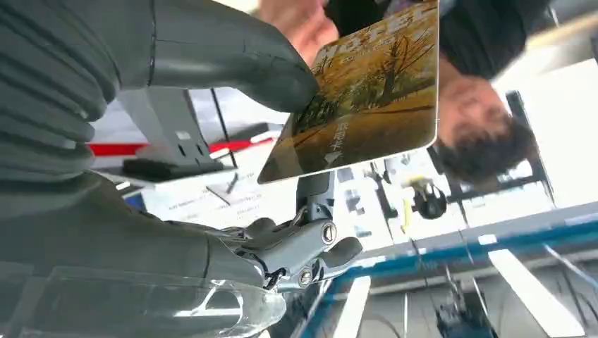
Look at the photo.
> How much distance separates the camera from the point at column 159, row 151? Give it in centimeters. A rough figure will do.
110 cm.
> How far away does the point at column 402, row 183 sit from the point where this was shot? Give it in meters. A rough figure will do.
1.78 m.
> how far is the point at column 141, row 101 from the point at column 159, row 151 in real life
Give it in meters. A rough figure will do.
0.20 m.
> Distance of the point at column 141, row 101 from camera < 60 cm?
No.
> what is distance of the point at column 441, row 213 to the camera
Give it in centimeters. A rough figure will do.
180 cm.
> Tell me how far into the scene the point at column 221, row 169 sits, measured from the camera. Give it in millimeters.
1276 mm.
